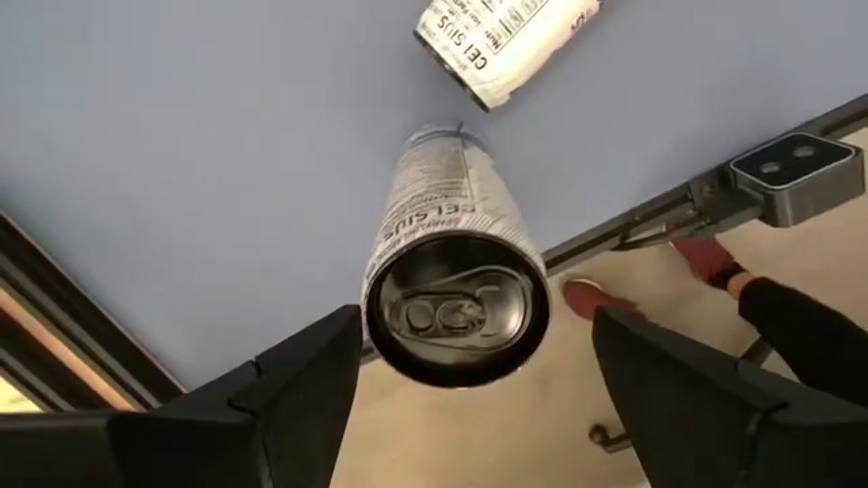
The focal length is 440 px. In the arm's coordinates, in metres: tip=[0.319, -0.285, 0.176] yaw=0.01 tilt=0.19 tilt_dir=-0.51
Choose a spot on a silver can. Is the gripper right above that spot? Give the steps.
Silver can: pixel (455, 305)
Going straight down, the gripper lands at: (466, 298)
Error right in the picture ≈ -0.003 m
Error up in the picture ≈ -0.002 m
Picture right, in the arm's axes = (cos(yaw), sin(yaw)) = (cos(0.01), sin(0.01)) = (1.000, 0.010)
Picture up, in the arm's axes = (-sin(yaw), cos(yaw)) = (-0.010, 1.000)
Move = error right · picture right + error up · picture up = -0.003 · (1.000, 0.010) + (-0.002) · (-0.010, 1.000) = (-0.003, -0.002) m
New position = tip + move = (0.319, -0.285) + (-0.003, -0.002) = (0.316, -0.287) m
Length of the move = √((-0.003)² + (-0.002)²) = 0.004 m
Lined up (within 0.02 m)? 0.004 < 0.02, so yes
